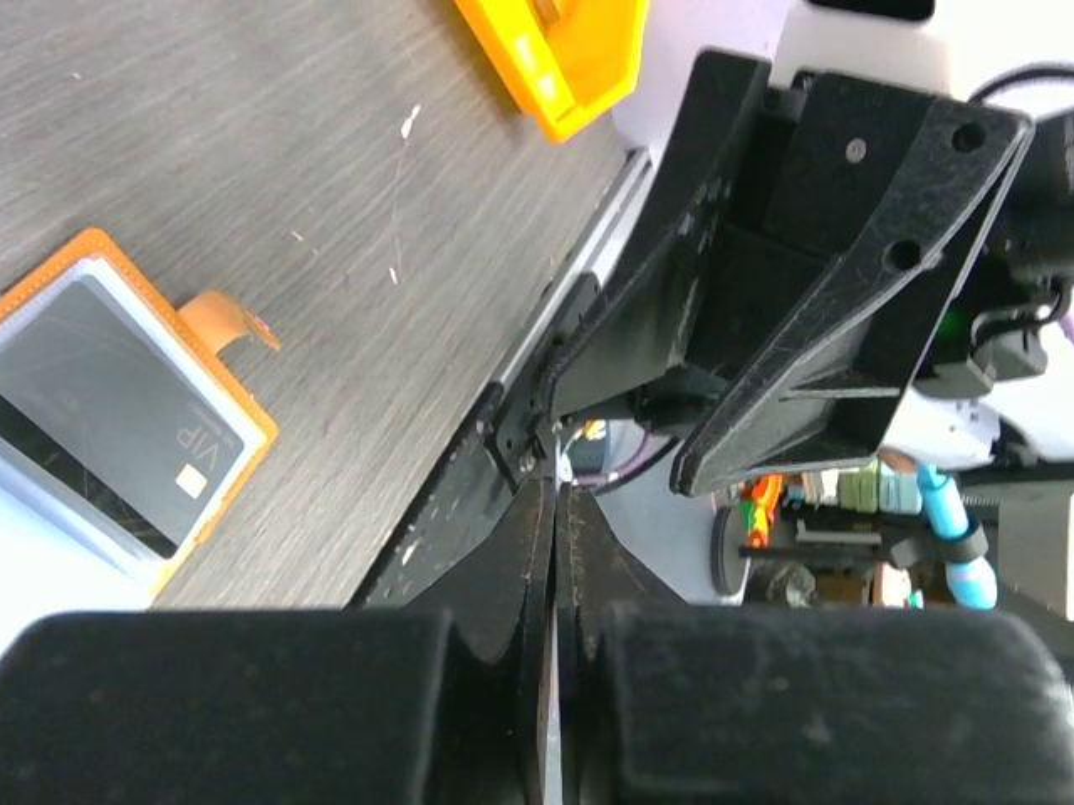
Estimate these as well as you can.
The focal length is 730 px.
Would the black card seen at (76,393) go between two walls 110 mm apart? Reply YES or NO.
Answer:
YES
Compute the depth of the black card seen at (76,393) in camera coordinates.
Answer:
231 mm
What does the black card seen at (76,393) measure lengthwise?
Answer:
84 mm
